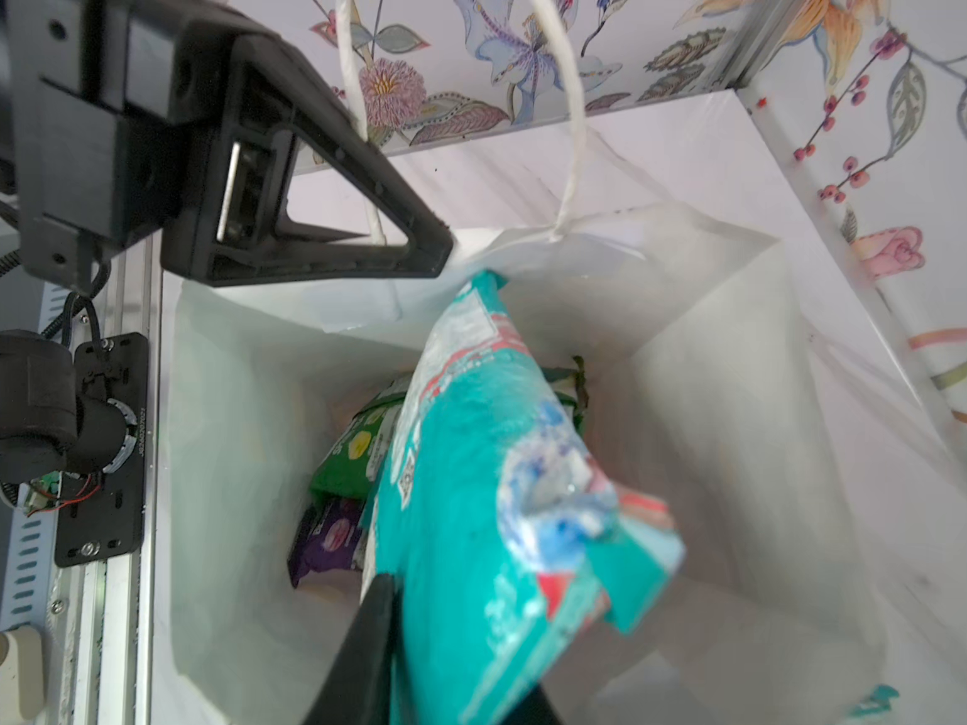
fingertips → the glossy teal plastic packet:
46mm
